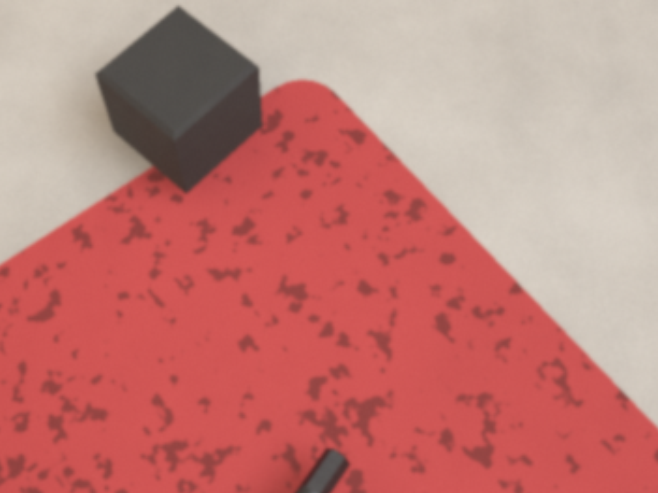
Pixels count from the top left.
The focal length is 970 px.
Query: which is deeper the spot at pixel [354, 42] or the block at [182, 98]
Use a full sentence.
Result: Measured from the camera, the farther of the spot at pixel [354, 42] and the block at [182, 98] is the spot at pixel [354, 42].
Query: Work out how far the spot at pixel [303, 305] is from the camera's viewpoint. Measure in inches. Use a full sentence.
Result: Along the camera's viewing axis, the spot at pixel [303, 305] is 9.2 inches out.
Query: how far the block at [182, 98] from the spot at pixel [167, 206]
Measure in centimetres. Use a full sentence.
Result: The segment joining the block at [182, 98] and the spot at pixel [167, 206] has a length of 3.2 centimetres.
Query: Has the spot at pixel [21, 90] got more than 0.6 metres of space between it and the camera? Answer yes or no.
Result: No
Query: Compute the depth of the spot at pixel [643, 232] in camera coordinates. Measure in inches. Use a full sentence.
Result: The spot at pixel [643, 232] lies at roughly 9.7 inches from the camera.
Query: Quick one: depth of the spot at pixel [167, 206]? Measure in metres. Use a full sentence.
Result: The estimated depth of the spot at pixel [167, 206] from the camera is 0.245 metres.
